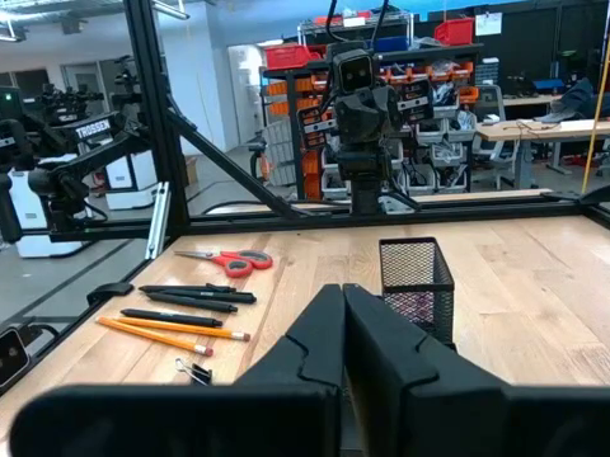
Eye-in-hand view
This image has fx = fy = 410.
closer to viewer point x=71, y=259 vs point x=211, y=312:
point x=211, y=312
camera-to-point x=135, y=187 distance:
3.94 meters
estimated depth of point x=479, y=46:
2.12 meters
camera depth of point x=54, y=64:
4.36 meters
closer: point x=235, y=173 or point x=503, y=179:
point x=235, y=173
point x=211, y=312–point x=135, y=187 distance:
3.80 meters
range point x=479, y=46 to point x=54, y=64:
4.34 meters
